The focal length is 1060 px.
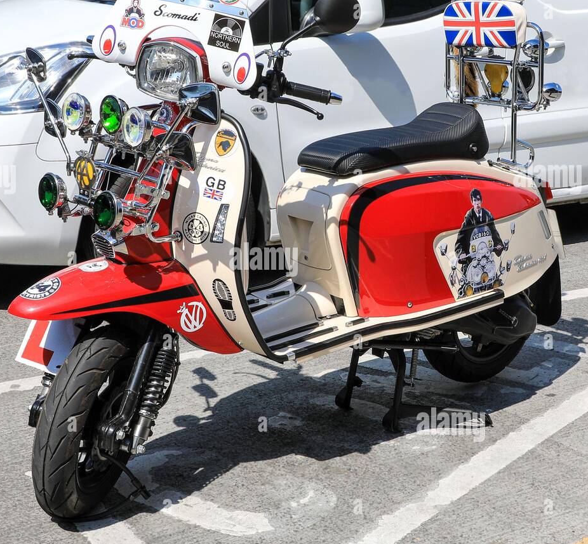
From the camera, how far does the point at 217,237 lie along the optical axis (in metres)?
3.44

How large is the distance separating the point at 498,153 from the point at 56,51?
2.45 metres

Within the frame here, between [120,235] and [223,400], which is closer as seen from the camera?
[120,235]

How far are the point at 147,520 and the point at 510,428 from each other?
159 cm

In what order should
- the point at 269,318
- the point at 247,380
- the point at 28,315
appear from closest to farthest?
the point at 28,315
the point at 269,318
the point at 247,380

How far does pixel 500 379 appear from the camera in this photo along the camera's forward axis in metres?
4.82

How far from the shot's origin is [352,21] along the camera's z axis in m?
3.17

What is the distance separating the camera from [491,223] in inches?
166

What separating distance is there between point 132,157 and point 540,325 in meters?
2.47

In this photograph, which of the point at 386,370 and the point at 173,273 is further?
the point at 386,370

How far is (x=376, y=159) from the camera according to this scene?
3.99m

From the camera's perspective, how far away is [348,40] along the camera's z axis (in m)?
5.60

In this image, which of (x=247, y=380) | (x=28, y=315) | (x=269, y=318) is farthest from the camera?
(x=247, y=380)

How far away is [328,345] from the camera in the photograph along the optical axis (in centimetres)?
381

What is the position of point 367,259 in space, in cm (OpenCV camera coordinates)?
(28, -4, 396)

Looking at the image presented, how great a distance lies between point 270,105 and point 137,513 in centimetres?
253

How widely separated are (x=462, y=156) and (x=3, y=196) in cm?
219

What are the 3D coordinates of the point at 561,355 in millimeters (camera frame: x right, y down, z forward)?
(1271, 400, 5068)

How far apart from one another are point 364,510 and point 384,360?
144cm

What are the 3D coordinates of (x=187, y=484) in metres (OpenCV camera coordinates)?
(-0.38, 0.76, 3.75)

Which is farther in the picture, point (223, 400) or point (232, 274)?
point (223, 400)

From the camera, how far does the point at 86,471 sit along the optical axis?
3.45 meters

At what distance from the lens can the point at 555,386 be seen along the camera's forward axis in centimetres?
471
